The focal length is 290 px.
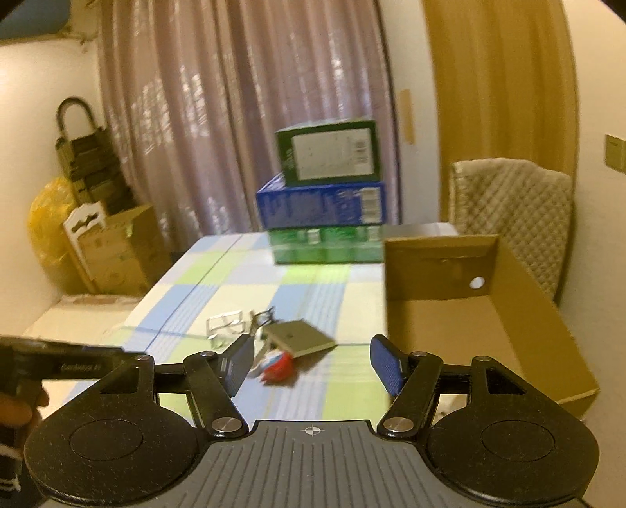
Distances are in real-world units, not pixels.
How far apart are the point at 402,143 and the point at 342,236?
92.6 centimetres

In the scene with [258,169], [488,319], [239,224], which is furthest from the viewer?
[239,224]

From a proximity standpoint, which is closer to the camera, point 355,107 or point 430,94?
point 430,94

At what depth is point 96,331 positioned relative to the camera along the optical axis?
101.4cm

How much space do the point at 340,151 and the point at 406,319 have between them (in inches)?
13.41

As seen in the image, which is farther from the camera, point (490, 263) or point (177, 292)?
point (177, 292)

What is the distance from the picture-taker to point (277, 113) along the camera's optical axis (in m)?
1.434

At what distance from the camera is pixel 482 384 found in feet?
0.222

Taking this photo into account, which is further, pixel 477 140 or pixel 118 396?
pixel 477 140

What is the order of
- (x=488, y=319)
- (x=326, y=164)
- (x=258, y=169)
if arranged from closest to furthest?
(x=488, y=319) → (x=326, y=164) → (x=258, y=169)

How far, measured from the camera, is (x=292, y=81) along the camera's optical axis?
132.8 centimetres

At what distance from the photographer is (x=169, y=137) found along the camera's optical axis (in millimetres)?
1549

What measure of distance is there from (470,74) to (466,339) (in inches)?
25.98

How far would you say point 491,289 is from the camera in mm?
474

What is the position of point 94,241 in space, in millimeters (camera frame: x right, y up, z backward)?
(-1069, 145, -1154)

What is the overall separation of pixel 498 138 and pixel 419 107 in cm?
29.6

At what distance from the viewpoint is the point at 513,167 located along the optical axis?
62.2 centimetres

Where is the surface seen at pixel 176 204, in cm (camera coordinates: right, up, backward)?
(-91.2, 44.8, -179.5)

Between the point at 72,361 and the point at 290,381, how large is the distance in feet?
1.041

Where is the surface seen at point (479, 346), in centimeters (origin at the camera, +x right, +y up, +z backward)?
(26.4, -12.0, -39.7)

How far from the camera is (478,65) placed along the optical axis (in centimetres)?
53.5

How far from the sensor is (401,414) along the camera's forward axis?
0.061m

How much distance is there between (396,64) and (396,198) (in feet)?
2.468
